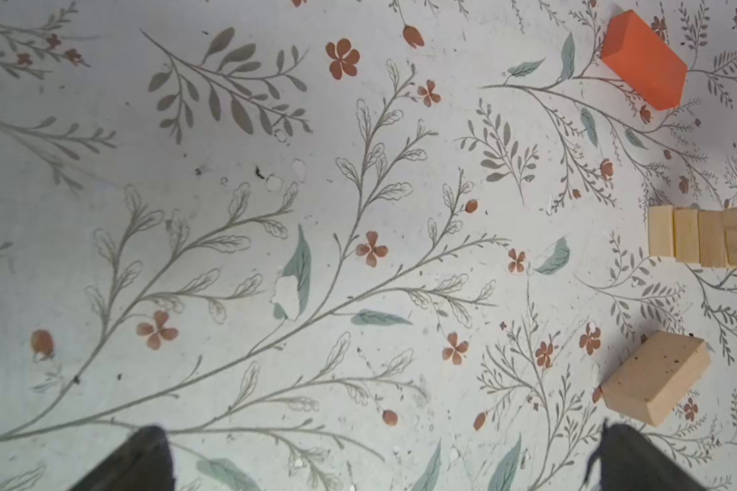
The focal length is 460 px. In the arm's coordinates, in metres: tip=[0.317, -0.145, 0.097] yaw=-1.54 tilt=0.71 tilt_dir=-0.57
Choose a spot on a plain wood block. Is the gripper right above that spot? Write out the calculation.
Plain wood block: pixel (661, 372)
Going straight down, the gripper lands at: (281, 354)
Gap right in the picture ~ 0.203 m
Gap up in the picture ~ -0.027 m
Picture right, in the arm's axes = (cos(yaw), sin(yaw)) = (cos(-1.54), sin(-1.54)) = (0.031, -1.000)
Picture up, in the arm's axes = (-sin(yaw), cos(yaw)) = (1.000, 0.031)
Move = gap right * picture right + gap up * picture up = 0.203 * (0.031, -1.000) + (-0.027) * (1.000, 0.031) = (-0.021, -0.204) m
Target = tip + move = (0.317, -0.145) + (-0.021, -0.204) = (0.296, -0.349) m
Distance to move = sqrt((-0.021)**2 + (-0.204)**2) = 0.205 m
Lined up (within 0.02 m)? 0.205 >= 0.02, so no
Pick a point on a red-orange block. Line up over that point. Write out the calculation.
Red-orange block: pixel (638, 54)
Going straight down, the gripper lands at: (281, 354)
Gap right in the picture ~ 0.210 m
Gap up in the picture ~ 0.146 m
Picture right, in the arm's axes = (cos(yaw), sin(yaw)) = (cos(-1.54), sin(-1.54)) = (0.031, -1.000)
Picture up, in the arm's axes = (-sin(yaw), cos(yaw)) = (1.000, 0.031)
Move = gap right * picture right + gap up * picture up = 0.210 * (0.031, -1.000) + 0.146 * (1.000, 0.031) = (0.153, -0.205) m
Target = tip + move = (0.317, -0.145) + (0.153, -0.205) = (0.470, -0.350) m
Distance to move = sqrt(0.153**2 + (-0.205)**2) = 0.256 m
Lined up before the move (within 0.02 m)? 0.256 >= 0.02, so no
